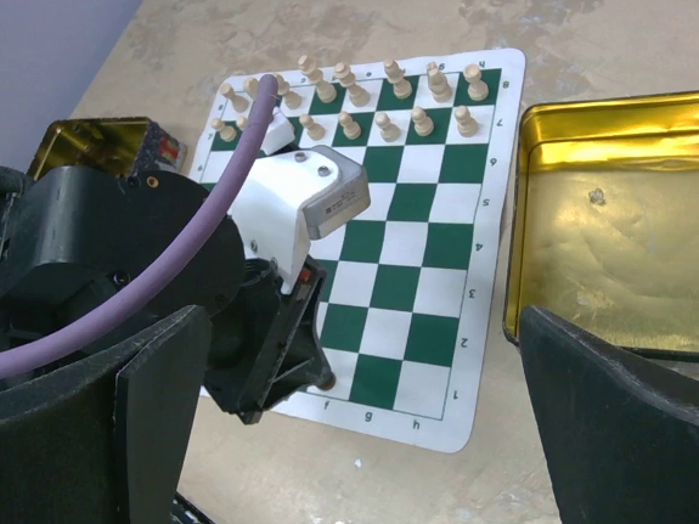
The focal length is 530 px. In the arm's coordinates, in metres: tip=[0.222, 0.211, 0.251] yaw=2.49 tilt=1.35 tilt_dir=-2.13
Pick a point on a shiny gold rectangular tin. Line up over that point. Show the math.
Shiny gold rectangular tin: pixel (678, 238)
Going straight down, the gripper lands at: (512, 423)
Gap right in the image ≈ 0.123 m
Gap up in the image ≈ 0.110 m
Image right, in the arm's axes = (cos(yaw), sin(yaw)) = (cos(2.49), sin(2.49)) = (-0.795, 0.606)
Image up, in the arm's axes = (-sin(yaw), cos(yaw)) = (-0.606, -0.795)
Move = gap right · image right + gap up · image up = 0.123 · (-0.795, 0.606) + 0.110 · (-0.606, -0.795) = (-0.164, -0.013) m
Target = tip + move = (0.222, 0.211) + (-0.164, -0.013) = (0.058, 0.198) m
Distance to move = √((-0.164)² + (-0.013)²) = 0.165 m
Lined up before moving (within 0.02 m)? 0.165 ≥ 0.02, so no
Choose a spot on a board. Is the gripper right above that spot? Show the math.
Board: pixel (410, 257)
Going straight down, the gripper lands at: (512, 423)
Gap right in the image ≈ -0.065 m
Gap up in the image ≈ 0.131 m
Image right, in the arm's axes = (cos(yaw), sin(yaw)) = (cos(2.49), sin(2.49)) = (-0.795, 0.606)
Image up, in the arm's axes = (-sin(yaw), cos(yaw)) = (-0.606, -0.795)
Move = gap right · image right + gap up · image up = -0.065 · (-0.795, 0.606) + 0.131 · (-0.606, -0.795) = (-0.028, -0.144) m
Target = tip + move = (0.222, 0.211) + (-0.028, -0.144) = (0.194, 0.067) m
Distance to move = √((-0.028)² + (-0.144)²) = 0.147 m
Lined up (within 0.02 m)? 0.147 ≥ 0.02, so no
